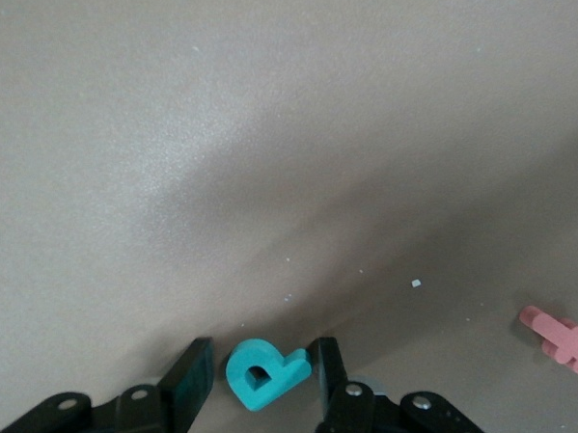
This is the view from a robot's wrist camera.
Of the spot at (157, 430) and the spot at (70, 305), which one is farther from the camera?
(1) the spot at (157, 430) (2) the spot at (70, 305)
(2) the spot at (70, 305)
So how far away from us is the spot at (465, 237) in this picture?
(1) 22.6 centimeters (2) 15.2 centimeters
(2) 15.2 centimeters
How far is the spot at (328, 425) from where the picture was taken?
(1) 9.2 centimeters (2) 5.9 centimeters
(1) 9.2 centimeters
Check whether the distance from the camera to the spot at (234, 386) exceeds 20 centimeters.
(1) No (2) Yes
(1) No
